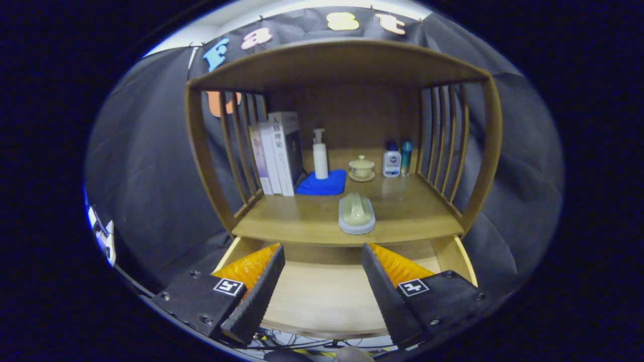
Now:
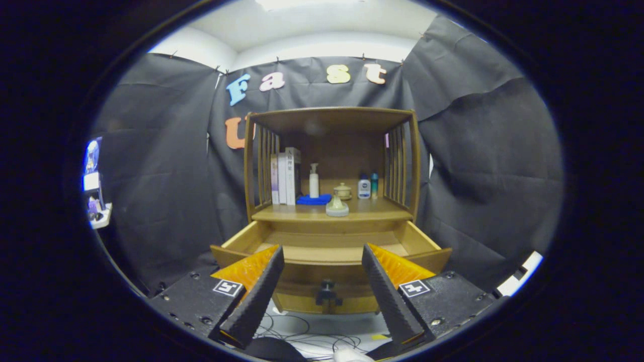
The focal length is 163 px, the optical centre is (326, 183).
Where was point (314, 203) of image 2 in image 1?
[322, 193]
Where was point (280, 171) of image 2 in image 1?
[266, 150]
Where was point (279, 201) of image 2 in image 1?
[272, 190]
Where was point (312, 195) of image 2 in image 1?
[318, 175]
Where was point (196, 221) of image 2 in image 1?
[193, 210]
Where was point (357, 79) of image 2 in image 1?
[369, 27]
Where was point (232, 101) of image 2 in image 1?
[211, 67]
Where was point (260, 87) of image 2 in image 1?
[242, 46]
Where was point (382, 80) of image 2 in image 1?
[402, 31]
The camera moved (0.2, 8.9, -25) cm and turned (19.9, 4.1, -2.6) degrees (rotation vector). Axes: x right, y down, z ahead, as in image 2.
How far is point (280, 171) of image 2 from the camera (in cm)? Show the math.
In image 1: (266, 150)
Lens distortion: too large to triangulate
Depth by eye ≈ 65.9 cm
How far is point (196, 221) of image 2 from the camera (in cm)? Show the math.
In image 1: (193, 210)
Lens distortion: too large to triangulate
Depth by eye ≈ 85.7 cm
